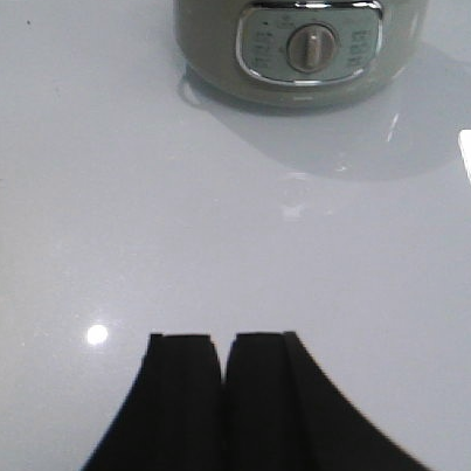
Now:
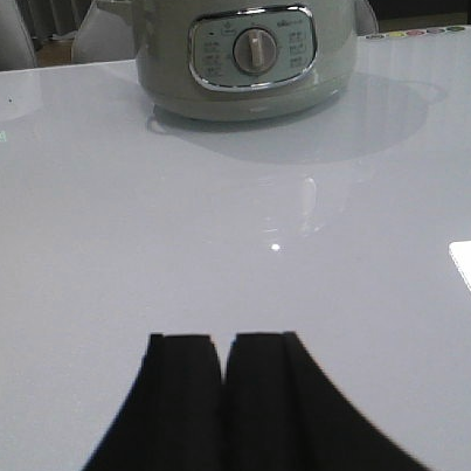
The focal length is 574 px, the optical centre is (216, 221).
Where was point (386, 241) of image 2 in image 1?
[418, 315]
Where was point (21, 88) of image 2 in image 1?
[41, 1]
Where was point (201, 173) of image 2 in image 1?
[234, 178]
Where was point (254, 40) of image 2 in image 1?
[312, 37]
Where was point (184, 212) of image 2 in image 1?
[214, 235]
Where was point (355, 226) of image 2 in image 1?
[389, 287]
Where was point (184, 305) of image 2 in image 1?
hidden
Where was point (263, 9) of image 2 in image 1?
[328, 4]
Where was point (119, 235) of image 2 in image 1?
[147, 259]
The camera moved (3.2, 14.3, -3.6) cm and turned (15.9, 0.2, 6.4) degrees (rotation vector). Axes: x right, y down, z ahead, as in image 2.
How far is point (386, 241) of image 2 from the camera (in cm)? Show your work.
Same point in image 1: (418, 315)
Lens distortion: small
With the camera's turn undone = (418, 315) rotated by (-15.9, -0.2, -6.4) degrees = (452, 464)
Shift in y = 464 - 241 = 223 px
Pixels from centre = 464 - 221 = 243 px
Depth = (focal length × move down - pixels from centre × move ahead) / shift = (574 × 14.3 - 243 × (-3.6)) / 223 = (8208.2 - (-874.8)) / 223 = 9083 / 223 = 40.7 cm
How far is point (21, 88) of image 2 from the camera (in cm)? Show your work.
Same point in image 1: (41, 1)
Lens distortion: small
With the camera's turn undone = (41, 1) rotated by (-15.9, -0.2, -6.4) degrees = (36, 189)
Shift in y = 189 - 88 = 101 px
Pixels from centre = 189 - 221 = -32 px
Depth = (focal length × move down - pixels from centre × move ahead) / shift = (574 × 14.3 - (-32) × (-3.6)) / 101 = (8208.2 - 115.2) / 101 = 8093 / 101 = 80.1 cm
